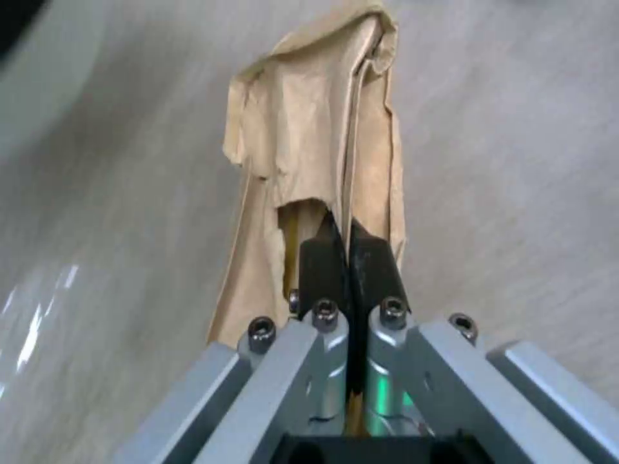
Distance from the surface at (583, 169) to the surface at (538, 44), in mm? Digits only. 137
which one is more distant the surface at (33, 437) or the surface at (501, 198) surface at (501, 198)
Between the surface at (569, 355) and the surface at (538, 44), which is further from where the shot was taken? surface at (538, 44)
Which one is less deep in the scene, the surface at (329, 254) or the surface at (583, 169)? surface at (329, 254)
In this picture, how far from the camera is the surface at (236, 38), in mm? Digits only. 359
